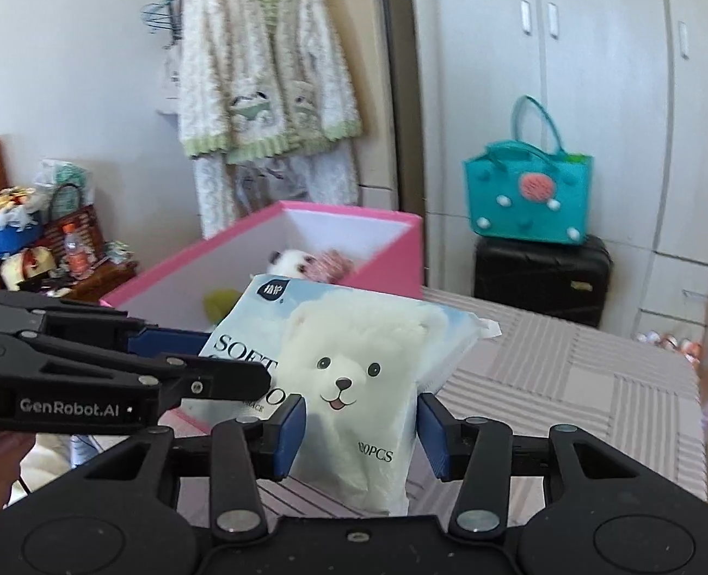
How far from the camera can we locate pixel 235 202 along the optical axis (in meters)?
1.14

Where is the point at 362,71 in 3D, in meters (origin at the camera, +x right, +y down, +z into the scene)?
(0.026, -0.718, 1.213)

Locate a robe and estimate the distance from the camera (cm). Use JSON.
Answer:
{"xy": [264, 61], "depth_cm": 98.6}

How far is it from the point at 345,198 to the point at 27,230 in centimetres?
108.5

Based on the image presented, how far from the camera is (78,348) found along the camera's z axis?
118 millimetres

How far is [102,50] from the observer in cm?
109.4

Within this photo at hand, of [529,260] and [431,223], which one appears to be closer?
[529,260]

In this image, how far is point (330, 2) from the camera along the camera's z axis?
1131 mm

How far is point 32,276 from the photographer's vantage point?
37.76 inches

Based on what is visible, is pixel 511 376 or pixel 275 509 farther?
pixel 511 376

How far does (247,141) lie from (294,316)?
97.3 centimetres

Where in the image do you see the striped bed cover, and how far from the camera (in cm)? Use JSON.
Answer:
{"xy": [579, 371], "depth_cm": 35.1}

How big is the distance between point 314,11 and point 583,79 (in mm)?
796

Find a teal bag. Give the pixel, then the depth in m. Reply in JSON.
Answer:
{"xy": [525, 192], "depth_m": 0.841}

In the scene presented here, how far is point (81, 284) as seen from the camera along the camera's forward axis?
100.5 centimetres

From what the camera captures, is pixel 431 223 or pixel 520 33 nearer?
pixel 520 33

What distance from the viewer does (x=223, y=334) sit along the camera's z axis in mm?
203

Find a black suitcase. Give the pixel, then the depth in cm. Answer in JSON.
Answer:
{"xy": [541, 279], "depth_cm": 88.8}

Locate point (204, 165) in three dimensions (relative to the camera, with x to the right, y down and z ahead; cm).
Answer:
(-41.3, -34.3, 104.4)

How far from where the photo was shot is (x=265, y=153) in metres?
1.07

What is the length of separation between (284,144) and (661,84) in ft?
3.38
